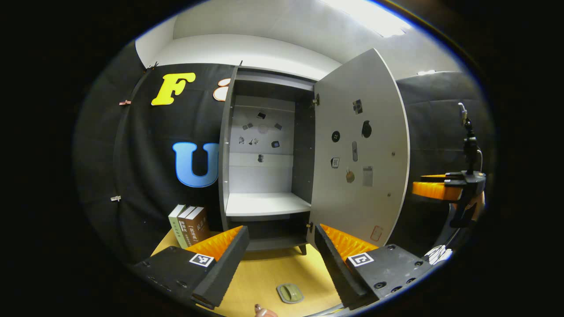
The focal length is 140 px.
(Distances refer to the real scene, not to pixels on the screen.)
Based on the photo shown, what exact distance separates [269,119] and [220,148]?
428mm

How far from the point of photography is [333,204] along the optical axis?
0.42 metres

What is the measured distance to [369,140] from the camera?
0.30m

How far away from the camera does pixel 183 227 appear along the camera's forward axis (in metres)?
0.43

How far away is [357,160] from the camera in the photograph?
1.107 feet

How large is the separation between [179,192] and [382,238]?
100.4 cm

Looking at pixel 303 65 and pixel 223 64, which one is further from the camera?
pixel 303 65

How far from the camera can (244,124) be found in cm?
74.6

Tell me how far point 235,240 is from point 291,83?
0.63m

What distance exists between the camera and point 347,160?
37.6 cm

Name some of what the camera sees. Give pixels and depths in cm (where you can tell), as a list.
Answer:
- cabinet stand books [190,224]: 44.3 cm
- worktop [264,278]

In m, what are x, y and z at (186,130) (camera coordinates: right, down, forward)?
(-0.596, -0.207, 0.730)

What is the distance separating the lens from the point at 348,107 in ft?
1.19

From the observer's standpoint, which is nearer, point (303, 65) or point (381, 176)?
point (381, 176)

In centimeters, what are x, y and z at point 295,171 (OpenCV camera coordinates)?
(8.3, 7.0, 76.5)

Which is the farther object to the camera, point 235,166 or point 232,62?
point 232,62

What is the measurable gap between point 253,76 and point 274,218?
0.82 m

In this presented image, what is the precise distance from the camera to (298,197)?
0.71 metres
